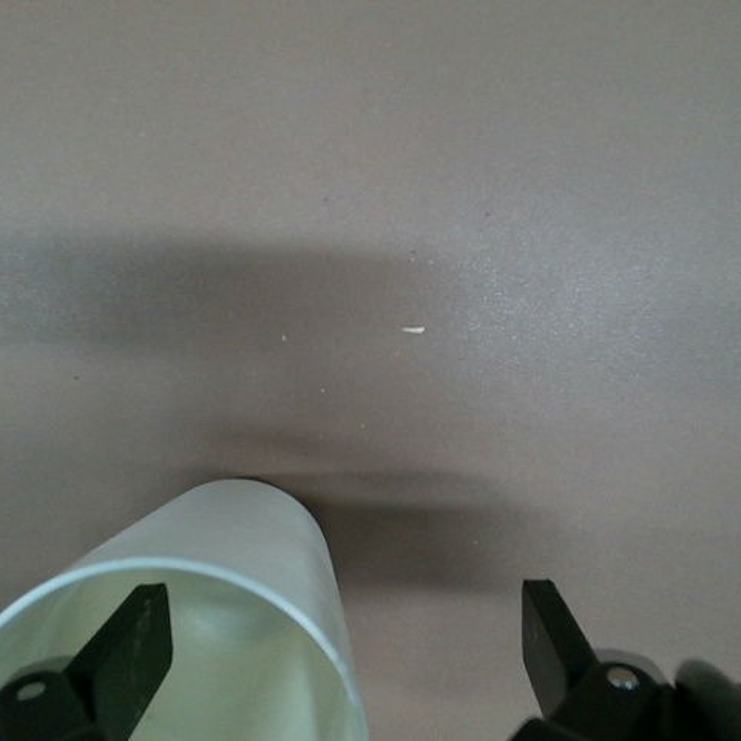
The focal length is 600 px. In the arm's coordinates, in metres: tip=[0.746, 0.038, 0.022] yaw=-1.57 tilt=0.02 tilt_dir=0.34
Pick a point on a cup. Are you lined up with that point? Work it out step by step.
Cup: pixel (263, 670)
Going straight down, the gripper lands at: (350, 556)
Error right in the picture: about -0.026 m
Error up in the picture: about -0.031 m
Picture right, in the arm's axes = (cos(yaw), sin(yaw)) = (cos(-1.57), sin(-1.57)) = (0.001, -1.000)
Picture up, in the arm's axes = (-sin(yaw), cos(yaw)) = (1.000, 0.001)
Move = error right * picture right + error up * picture up = -0.026 * (0.001, -1.000) + (-0.031) * (1.000, 0.001) = (-0.031, 0.026) m
New position = tip + move = (0.746, 0.038) + (-0.031, 0.026) = (0.715, 0.064) m
Length of the move = sqrt((-0.031)^2 + 0.026^2) = 0.040 m
Lined up (within 0.02 m)? 0.040 >= 0.02, so no
